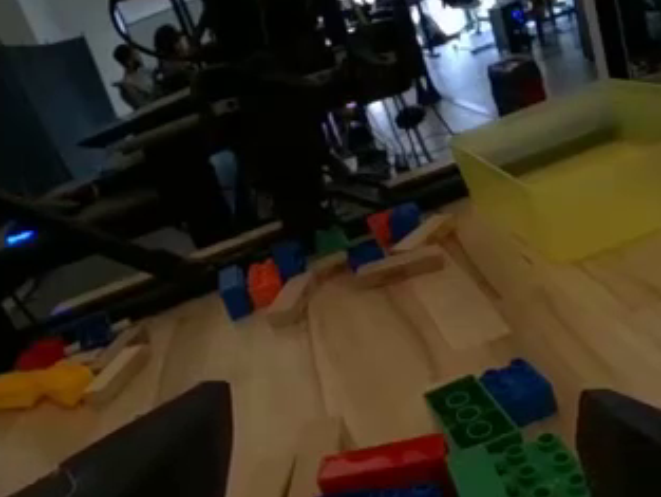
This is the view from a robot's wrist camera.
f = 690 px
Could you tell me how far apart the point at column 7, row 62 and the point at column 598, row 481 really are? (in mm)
5086 mm
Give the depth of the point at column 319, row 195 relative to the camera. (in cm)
It's 73.0 cm away.
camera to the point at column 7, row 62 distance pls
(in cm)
Looks like 455.8 cm.
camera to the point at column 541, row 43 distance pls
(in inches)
Approximately 177.2 in.
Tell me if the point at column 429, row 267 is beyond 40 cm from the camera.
Yes.
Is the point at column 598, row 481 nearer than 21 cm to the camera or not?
Yes.
